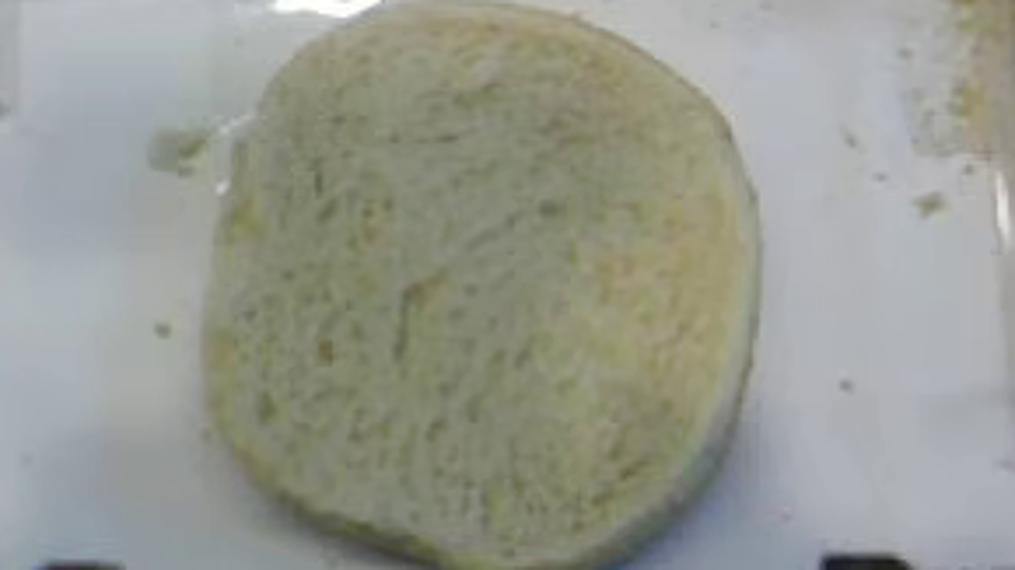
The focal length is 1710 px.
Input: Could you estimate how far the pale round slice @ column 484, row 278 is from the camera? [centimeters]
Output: 25.4 cm.
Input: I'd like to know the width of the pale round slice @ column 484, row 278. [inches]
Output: Looks like 3.2 in.
